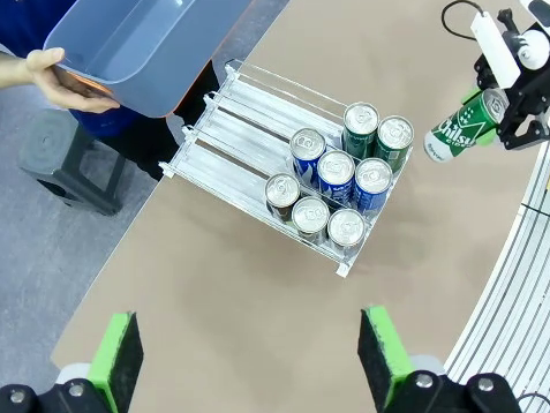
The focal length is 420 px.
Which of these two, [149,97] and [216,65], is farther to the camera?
[216,65]

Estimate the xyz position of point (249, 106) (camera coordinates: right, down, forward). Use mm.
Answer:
(-47, -187, 764)

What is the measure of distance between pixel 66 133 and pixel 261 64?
3.127 feet

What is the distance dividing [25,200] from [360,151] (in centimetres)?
180.4

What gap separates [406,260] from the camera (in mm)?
658

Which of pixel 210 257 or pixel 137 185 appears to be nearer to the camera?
pixel 210 257

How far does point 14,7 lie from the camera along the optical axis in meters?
0.481

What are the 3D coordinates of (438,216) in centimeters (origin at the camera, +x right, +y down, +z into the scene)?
(27.8, 1.8, 66.8)

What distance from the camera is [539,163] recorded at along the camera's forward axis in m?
0.792

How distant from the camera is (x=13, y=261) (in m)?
1.721

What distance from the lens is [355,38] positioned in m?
0.777

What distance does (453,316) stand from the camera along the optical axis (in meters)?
0.623

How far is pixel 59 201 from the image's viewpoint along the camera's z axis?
178.0 centimetres

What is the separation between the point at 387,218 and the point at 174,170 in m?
0.390

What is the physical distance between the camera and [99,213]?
5.692 feet

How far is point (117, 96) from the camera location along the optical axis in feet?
1.520

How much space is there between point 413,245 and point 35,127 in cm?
143.8

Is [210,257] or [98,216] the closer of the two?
[210,257]

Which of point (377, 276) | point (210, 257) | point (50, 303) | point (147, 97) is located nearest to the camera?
point (147, 97)

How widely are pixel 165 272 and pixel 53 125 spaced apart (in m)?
1.041

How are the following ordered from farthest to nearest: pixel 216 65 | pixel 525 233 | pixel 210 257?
pixel 216 65 → pixel 525 233 → pixel 210 257

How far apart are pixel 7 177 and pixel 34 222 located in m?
0.343

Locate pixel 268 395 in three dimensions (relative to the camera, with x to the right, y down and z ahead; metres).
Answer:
(-0.008, 0.308, 0.632)
